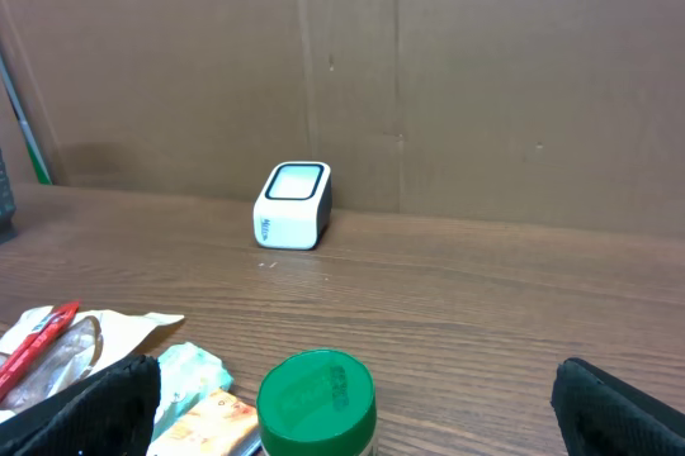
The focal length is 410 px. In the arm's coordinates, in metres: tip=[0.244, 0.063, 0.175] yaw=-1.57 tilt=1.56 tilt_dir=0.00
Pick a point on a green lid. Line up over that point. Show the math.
Green lid: at (316, 404)
Going straight down, the gripper lands: below the picture
Error right in the picture ≈ -0.028 m
Error up in the picture ≈ 0.087 m
Picture right, in the arm's axes = (cos(yaw), sin(yaw)) = (cos(-1.57), sin(-1.57)) = (0.001, -1.000)
Picture up, in the arm's axes = (-sin(yaw), cos(yaw)) = (1.000, 0.001)
Move = error right · picture right + error up · picture up = -0.028 · (0.001, -1.000) + 0.087 · (1.000, 0.001) = (0.087, 0.028) m
Target = tip + move = (0.244, 0.063) + (0.087, 0.028) = (0.331, 0.091) m
Length of the move = √(0.087² + 0.028²) = 0.091 m
Already lined up (within 0.02 m)? 0.091 ≥ 0.02, so no
